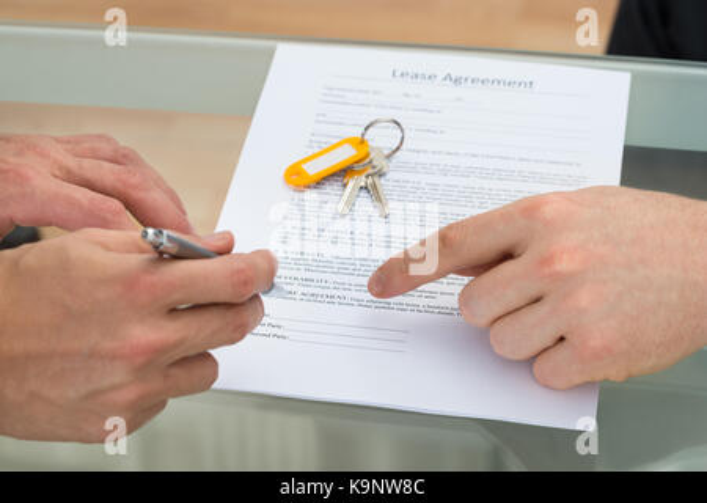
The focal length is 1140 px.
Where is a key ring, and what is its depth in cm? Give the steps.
Pixel: (391, 151)
Edges: (355, 168), (398, 121)
Apparent size = √((398 − 355)² + (168 − 121)²) = 64 px
Actual size ≈ 3.7 cm
Depth = focal length × actual size ÷ apparent size = 1140 × 3.7 ÷ 64 = 65.9 cm
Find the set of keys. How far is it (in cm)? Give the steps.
Pixel: (357, 165)
Edges: (285, 179), (401, 146)
Apparent size = √((401 − 285)² + (179 − 146)²) = 121 px
Actual size ≈ 7.0 cm
Depth = focal length × actual size ÷ apparent size = 1140 × 7.0 ÷ 121 = 66.0 cm
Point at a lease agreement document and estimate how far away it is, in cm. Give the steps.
Pixel: (426, 192)
Edges: (304, 396), (498, 60)
Apparent size = √((498 − 304)² + (396 − 60)²) = 388 px
Actual size ≈ 22.0 cm
Depth = focal length × actual size ÷ apparent size = 1140 × 22.0 ÷ 388 = 64.6 cm
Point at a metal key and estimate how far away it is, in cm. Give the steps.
Pixel: (376, 181)
Edges: (374, 148), (380, 216)
Apparent size = √((380 − 374)² + (216 − 148)²) = 68 px
Actual size ≈ 3.9 cm
Depth = focal length × actual size ÷ apparent size = 1140 × 3.9 ÷ 68 = 65.4 cm
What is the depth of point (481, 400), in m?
0.57
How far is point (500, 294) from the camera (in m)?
0.57
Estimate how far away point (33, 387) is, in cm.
54.0
